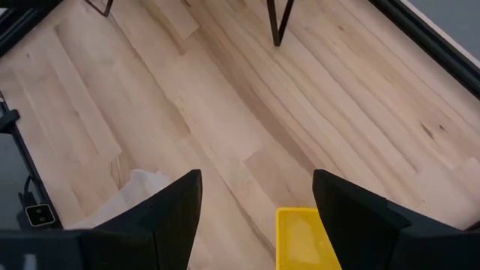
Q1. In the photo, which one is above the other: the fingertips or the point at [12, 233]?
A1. the fingertips

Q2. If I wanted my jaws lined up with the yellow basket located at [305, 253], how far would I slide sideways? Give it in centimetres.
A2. right: 9.5 centimetres

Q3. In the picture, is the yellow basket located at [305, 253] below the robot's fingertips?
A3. yes

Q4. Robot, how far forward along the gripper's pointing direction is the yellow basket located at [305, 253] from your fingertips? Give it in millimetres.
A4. about 192 millimetres

